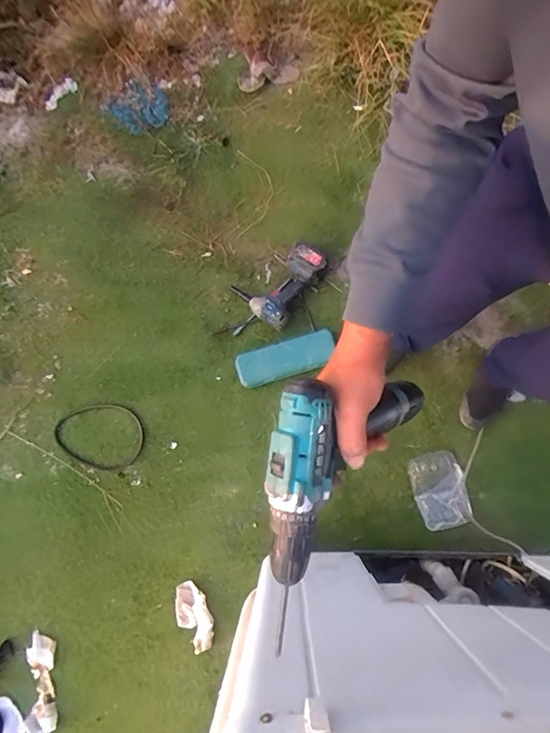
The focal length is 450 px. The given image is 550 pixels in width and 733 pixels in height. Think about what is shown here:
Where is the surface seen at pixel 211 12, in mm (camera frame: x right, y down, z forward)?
(-219, -1235, 1548)

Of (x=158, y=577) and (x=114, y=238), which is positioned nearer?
(x=158, y=577)

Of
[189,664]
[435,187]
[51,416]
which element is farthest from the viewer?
[51,416]

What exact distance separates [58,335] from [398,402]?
124.4 cm

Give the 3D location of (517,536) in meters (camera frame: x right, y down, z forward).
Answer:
(0.661, 0.464, 1.219)

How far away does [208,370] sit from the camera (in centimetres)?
135.1

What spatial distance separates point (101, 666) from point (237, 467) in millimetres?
623

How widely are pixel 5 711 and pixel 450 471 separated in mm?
1332

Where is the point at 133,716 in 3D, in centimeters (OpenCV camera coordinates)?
(-36.2, 89.7, 118.3)

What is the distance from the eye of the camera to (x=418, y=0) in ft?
4.533

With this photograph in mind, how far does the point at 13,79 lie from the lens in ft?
5.309

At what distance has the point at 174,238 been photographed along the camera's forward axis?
1.444 metres

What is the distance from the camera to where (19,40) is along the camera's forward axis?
1.621 m

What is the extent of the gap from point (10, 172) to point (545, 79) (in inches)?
69.62

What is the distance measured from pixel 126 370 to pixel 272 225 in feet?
2.099

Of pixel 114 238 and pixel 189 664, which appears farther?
pixel 114 238

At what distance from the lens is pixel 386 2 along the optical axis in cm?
139.2

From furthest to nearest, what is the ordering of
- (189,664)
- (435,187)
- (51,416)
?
(51,416), (189,664), (435,187)

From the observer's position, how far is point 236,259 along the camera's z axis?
142.0 cm

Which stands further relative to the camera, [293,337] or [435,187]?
[293,337]

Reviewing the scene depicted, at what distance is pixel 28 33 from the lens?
63.84 inches

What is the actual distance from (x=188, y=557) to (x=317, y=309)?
795mm

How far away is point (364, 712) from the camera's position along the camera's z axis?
44.0cm
